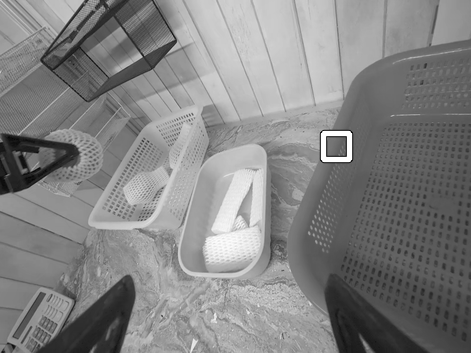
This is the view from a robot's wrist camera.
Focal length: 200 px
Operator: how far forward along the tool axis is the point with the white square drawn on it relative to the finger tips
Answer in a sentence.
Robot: That'd be 8.1 inches.
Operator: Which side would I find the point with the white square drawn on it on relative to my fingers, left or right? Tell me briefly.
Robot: Going by the photo, right.
